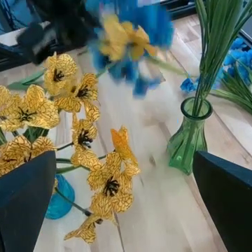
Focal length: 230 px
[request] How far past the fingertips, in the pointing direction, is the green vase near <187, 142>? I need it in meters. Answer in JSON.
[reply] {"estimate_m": 0.187}
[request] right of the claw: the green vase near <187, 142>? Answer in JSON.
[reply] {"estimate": true}
